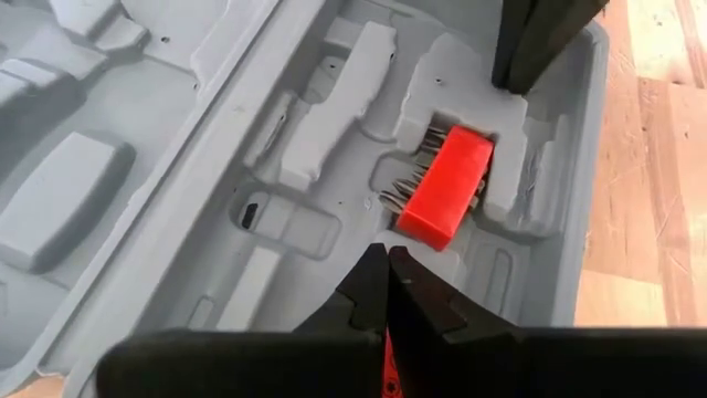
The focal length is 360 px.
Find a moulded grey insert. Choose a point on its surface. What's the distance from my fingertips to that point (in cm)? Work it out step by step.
Where the fingertips would meet: pixel (389, 265), depth: about 11.0 cm
Moulded grey insert: pixel (50, 215), depth: about 12.0 cm
Ahead = object depth - fingertip depth = 12.0 - 11.0 = 1.0 cm
Right of the fingertips: about -11.4 cm
Down from the fingertips: about -1.5 cm
Total distance = sqrt(ahead^2 + right^2 + down^2) = sqrt(1.0^2 + (-11.4)^2 + (-1.5)^2) = 11.5 cm
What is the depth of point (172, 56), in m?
0.149
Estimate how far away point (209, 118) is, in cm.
11.7
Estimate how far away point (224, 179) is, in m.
0.112
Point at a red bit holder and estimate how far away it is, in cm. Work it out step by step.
Position in the image: (438, 205)
Edges: (425, 173), (471, 199)
Size in the image = sqrt((471 - 425)^2 + (199 - 173)^2) = 53 px
Physical size: about 1.7 cm
Depth = focal length * physical size / size in the image = 360 * 1.7 / 53 = 11.5 cm
